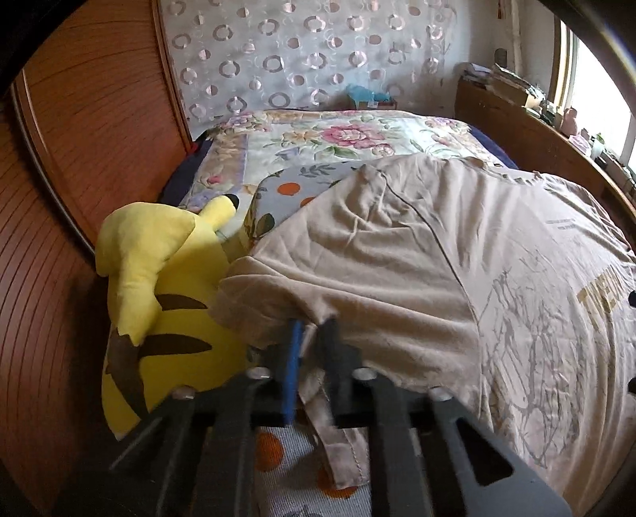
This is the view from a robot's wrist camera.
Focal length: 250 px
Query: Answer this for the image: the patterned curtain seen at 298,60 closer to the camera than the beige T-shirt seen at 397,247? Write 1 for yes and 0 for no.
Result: 0
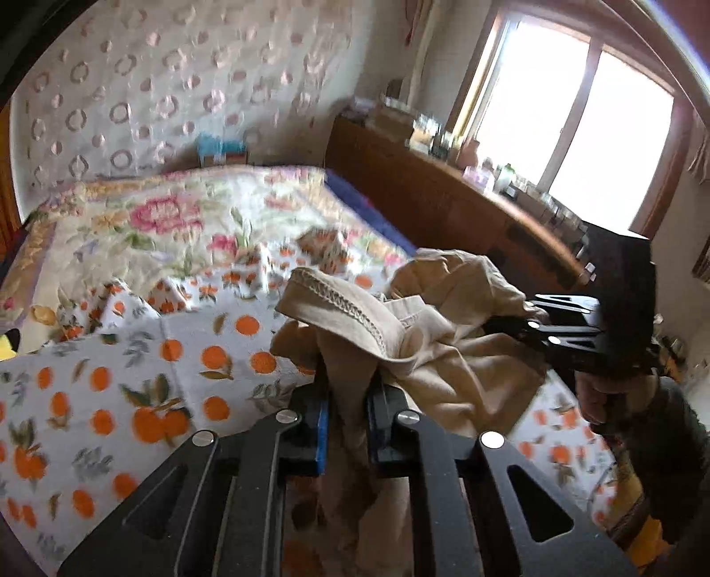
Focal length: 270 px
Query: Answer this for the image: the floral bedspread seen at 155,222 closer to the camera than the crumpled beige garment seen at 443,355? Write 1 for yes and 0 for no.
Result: 0
